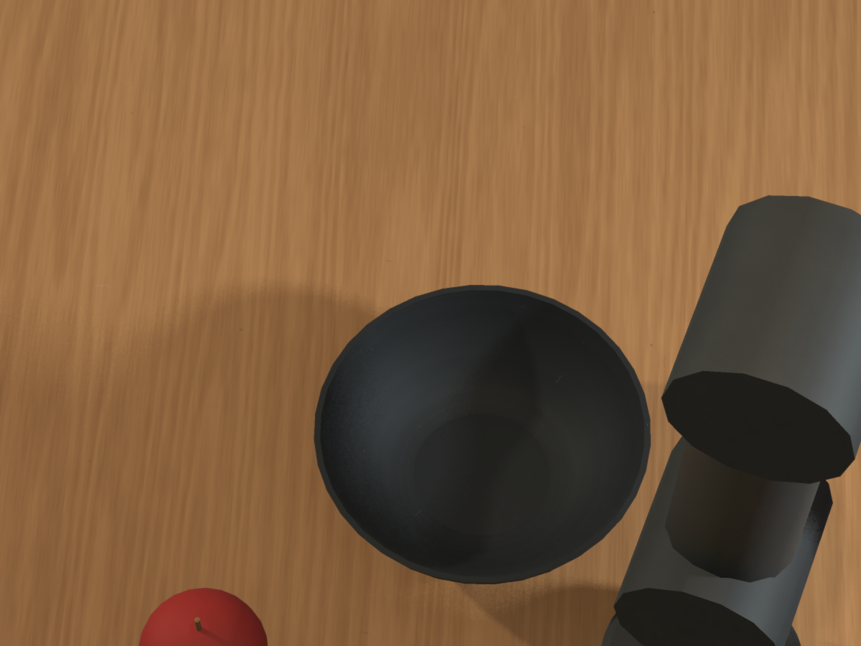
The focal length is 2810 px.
Compute the depth of the bowl at (482, 433) in camera coordinates. Reply in plain English.
=> The camera is 1.40 m from the bowl at (482, 433).
Could you work out the distance between the bowl at (482, 433) and point (750, 92)? Reply in plain English.
=> Around 0.25 m.
does the camera sit more than 2 m from point (567, 367)
(yes/no)
=> no
Find the distance between point (637, 525) and the camera. Reply in plain English.
=> It's about 1.38 m away.
How far away from the viewer does point (750, 92) sit? Reply in plain English.
=> Roughly 1.50 m.
Please tell me the depth of point (95, 426) as seen from the camera. Reply in plain English.
=> Its depth is about 1.40 m.
Along the viewing direction, how far away is point (612, 420)? Reply in plain English.
=> It's about 1.37 m away.
How far into the scene is point (364, 343), counting from the camera? Reply in plain English.
=> It's about 1.37 m away.
